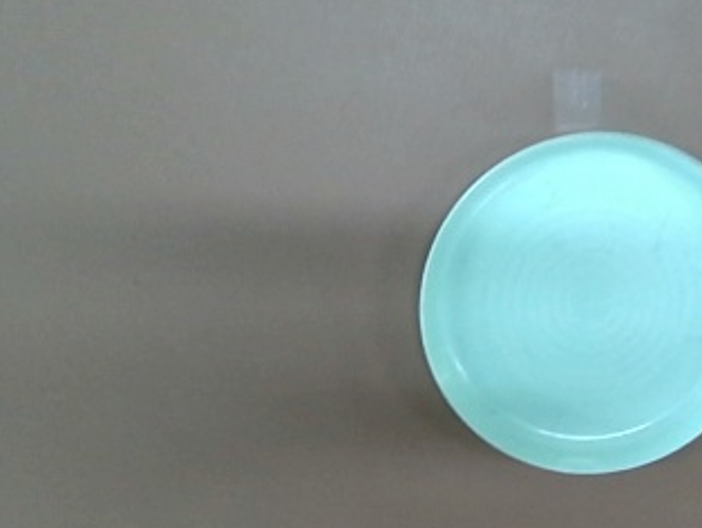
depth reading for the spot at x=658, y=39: 43 cm
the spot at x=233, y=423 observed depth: 49 cm
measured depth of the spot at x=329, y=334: 48 cm
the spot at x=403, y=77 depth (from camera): 45 cm
